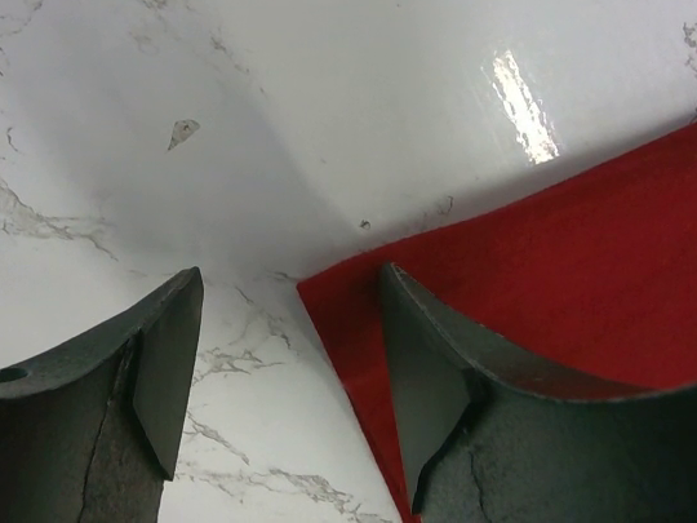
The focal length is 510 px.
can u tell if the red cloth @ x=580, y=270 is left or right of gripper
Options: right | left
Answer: right
